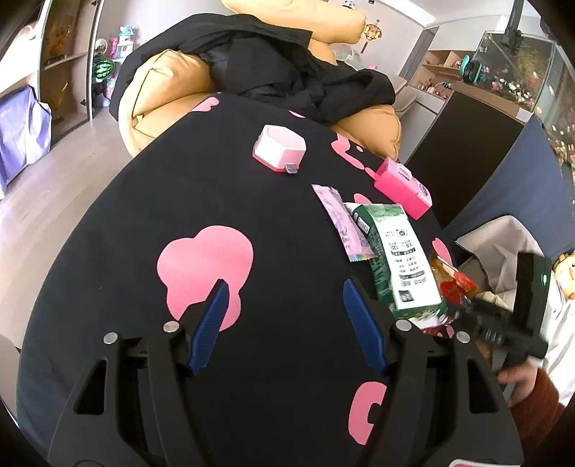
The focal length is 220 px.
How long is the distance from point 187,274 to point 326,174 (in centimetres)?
24.3

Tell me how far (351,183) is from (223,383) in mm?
314

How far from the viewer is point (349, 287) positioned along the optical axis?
105 millimetres

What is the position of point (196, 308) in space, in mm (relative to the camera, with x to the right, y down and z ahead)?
(-40, 35, 89)

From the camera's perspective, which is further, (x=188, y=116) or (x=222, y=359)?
(x=188, y=116)

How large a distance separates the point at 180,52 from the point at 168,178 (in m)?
0.439

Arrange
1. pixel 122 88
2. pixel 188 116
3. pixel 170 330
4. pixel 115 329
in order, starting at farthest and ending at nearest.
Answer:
pixel 122 88
pixel 188 116
pixel 115 329
pixel 170 330

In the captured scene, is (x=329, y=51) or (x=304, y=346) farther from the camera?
(x=329, y=51)

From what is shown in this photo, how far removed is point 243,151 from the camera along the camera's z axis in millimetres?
266

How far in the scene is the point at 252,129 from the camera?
314 millimetres

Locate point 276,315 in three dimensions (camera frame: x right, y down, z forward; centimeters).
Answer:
(-0.6, 6.2, 15.2)

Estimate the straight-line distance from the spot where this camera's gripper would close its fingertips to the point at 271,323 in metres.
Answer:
0.036

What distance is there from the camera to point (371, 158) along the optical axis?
0.456 m

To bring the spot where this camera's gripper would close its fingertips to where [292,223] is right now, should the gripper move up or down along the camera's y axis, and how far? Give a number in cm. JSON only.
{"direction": "up", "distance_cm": 4.1}

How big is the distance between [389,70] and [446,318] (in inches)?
175.36

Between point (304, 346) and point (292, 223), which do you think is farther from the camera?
point (292, 223)

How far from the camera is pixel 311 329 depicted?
0.154 m

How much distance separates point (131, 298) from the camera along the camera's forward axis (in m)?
0.113

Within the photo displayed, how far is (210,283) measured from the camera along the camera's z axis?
0.147 metres

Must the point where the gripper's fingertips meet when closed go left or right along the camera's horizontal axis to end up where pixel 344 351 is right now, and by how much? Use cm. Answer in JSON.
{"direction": "right", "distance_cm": 4.7}

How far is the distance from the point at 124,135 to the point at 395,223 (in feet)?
1.801

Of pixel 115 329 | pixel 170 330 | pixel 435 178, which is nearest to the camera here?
pixel 170 330

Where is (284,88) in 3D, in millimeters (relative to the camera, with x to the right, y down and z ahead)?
(-1, -355, 477)

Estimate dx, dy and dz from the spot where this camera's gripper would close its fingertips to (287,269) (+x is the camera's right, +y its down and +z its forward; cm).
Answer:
(0.2, -0.1, 5.1)

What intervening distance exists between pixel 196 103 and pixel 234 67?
12.2 cm

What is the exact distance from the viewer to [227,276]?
0.156 m

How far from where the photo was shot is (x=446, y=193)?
547mm
